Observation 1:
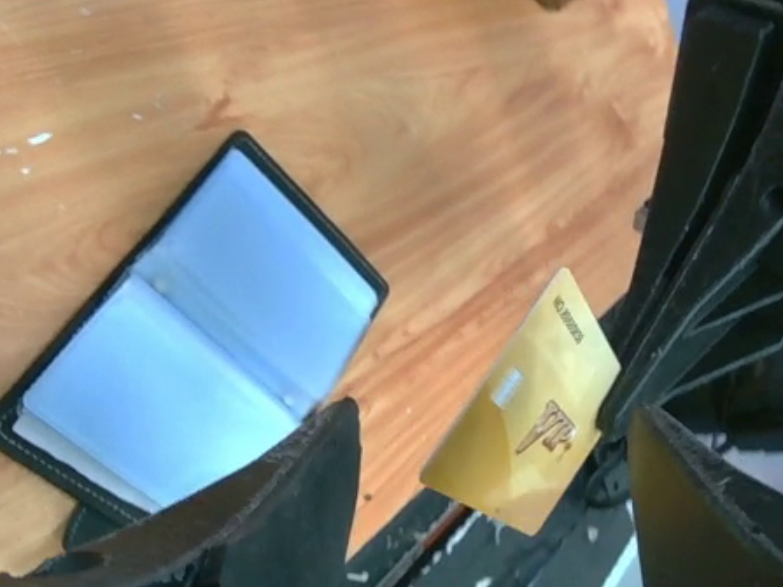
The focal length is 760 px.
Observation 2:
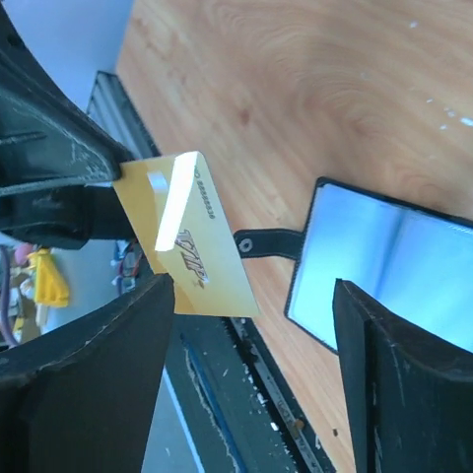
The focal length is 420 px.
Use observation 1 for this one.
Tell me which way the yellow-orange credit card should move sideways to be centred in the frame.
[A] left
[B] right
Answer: A
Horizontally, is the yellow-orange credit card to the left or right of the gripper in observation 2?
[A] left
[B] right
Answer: A
